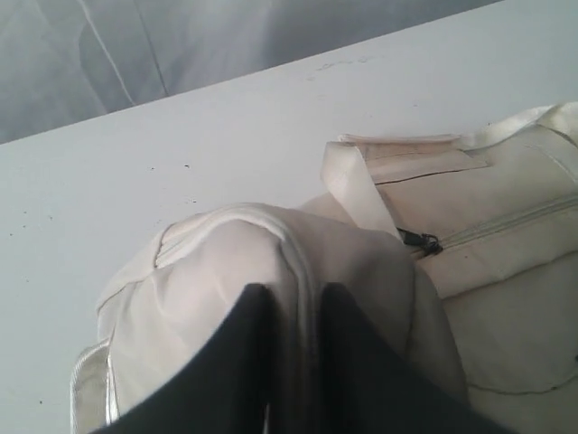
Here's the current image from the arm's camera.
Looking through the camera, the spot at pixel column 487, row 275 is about 30.9 centimetres away.
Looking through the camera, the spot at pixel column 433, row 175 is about 36.2 centimetres away.
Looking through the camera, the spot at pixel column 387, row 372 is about 7.5 centimetres away.
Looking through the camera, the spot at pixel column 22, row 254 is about 38.9 centimetres away.
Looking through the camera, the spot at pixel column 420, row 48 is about 54.1 centimetres away.
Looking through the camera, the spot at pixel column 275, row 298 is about 10.4 centimetres away.
